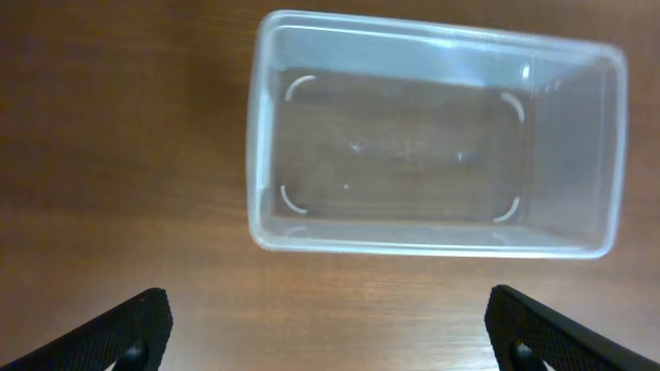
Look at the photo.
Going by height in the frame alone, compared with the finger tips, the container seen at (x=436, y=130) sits higher.
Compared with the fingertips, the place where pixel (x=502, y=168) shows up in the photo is higher.
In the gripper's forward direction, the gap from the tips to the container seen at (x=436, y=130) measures 0.296 metres.
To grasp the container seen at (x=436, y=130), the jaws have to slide right.
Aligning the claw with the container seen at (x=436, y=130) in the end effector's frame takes 0.119 metres right and 0.037 metres down.
